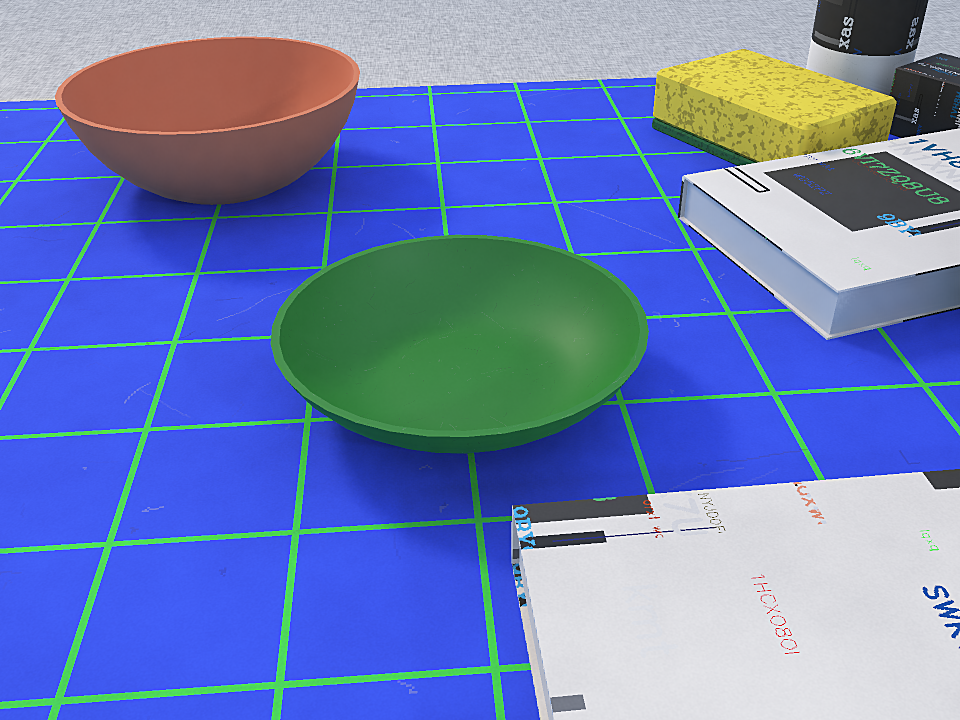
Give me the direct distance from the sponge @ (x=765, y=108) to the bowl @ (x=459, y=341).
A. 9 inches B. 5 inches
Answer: A. 9 inches
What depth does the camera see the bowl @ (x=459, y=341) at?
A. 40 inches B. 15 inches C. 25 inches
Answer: B. 15 inches
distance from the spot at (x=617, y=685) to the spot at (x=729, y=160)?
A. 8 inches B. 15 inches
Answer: B. 15 inches
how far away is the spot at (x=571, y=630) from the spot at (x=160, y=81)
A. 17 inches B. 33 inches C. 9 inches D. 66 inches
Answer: A. 17 inches
